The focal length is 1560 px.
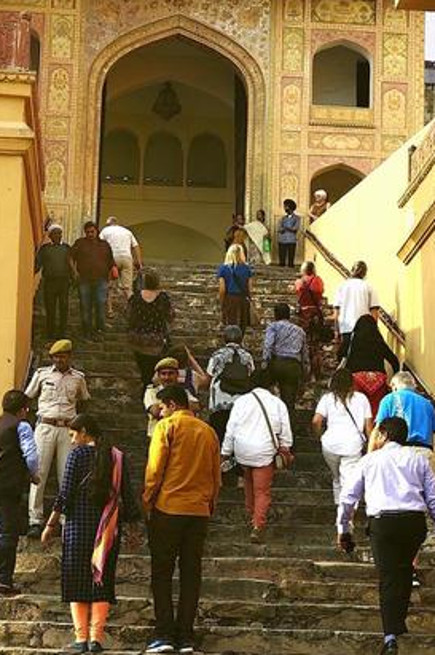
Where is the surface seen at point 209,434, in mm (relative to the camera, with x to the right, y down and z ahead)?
(-43, 576, 8412)

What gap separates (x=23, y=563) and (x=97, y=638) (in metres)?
1.77

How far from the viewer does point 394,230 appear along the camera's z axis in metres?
15.5

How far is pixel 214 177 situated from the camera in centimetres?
2915

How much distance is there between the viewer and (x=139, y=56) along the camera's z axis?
86.6ft

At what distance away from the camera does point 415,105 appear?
25.1 meters

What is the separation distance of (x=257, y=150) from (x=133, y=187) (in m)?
4.99

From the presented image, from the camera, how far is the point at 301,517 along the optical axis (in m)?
11.2

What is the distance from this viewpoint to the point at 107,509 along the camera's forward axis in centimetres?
837

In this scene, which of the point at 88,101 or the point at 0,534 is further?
the point at 88,101

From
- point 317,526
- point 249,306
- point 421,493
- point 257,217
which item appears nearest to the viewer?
point 421,493

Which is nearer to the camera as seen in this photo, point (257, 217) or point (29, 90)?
point (29, 90)

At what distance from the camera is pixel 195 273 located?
1799 cm

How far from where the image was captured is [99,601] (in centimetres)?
826

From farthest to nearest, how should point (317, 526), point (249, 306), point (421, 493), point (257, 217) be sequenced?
point (257, 217) > point (249, 306) > point (317, 526) > point (421, 493)

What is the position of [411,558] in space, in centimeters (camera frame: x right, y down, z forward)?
(106, 126, 850)

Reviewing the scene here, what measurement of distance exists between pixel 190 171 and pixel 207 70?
2497mm

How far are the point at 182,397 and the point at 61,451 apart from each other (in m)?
2.10

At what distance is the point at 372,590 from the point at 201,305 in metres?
6.99

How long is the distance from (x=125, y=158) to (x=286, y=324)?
17.1m

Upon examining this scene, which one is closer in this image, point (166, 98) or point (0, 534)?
point (0, 534)

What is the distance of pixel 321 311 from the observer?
15.2 metres

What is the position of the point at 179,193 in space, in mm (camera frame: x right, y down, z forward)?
(-707, -2456, 28971)
